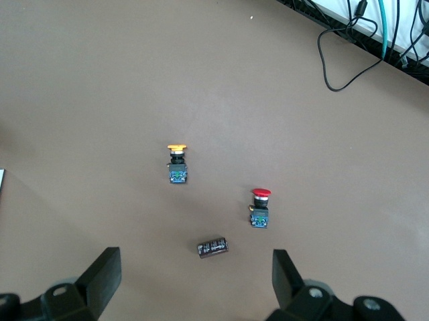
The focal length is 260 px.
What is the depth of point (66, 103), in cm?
56.0
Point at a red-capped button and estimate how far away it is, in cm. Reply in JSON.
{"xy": [260, 208], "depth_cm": 53.9}
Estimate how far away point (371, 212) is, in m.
0.563
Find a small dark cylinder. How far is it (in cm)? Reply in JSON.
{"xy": [213, 247], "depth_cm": 54.2}
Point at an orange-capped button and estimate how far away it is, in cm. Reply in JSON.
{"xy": [176, 164], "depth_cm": 53.6}
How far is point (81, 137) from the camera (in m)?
0.562
